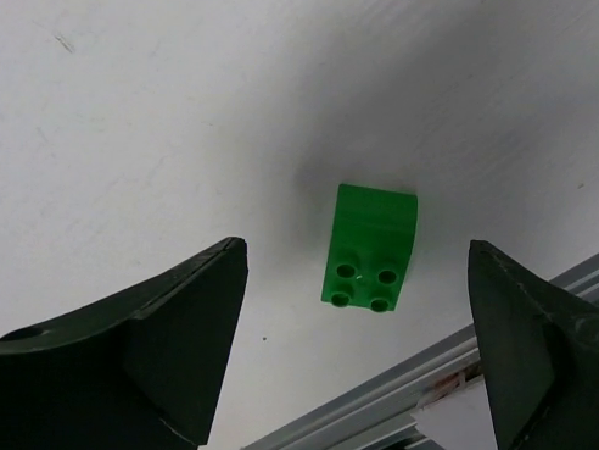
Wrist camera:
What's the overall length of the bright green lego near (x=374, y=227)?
1.9 inches
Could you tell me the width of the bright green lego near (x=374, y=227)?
1.2 inches
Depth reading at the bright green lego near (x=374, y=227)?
6.8 inches
